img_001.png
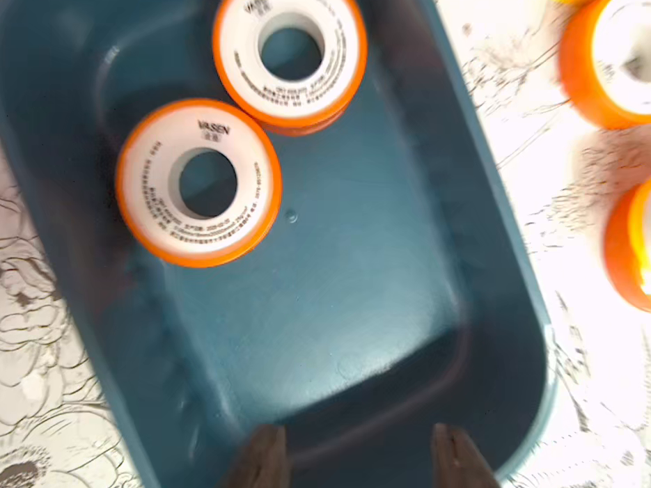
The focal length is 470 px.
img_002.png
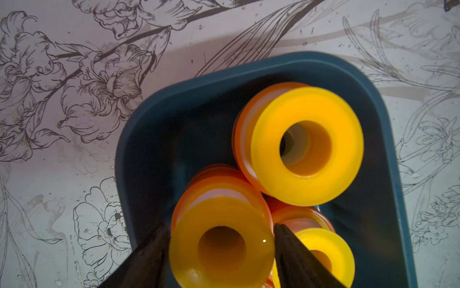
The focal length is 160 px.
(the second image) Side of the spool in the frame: right.
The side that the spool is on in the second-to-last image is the left.
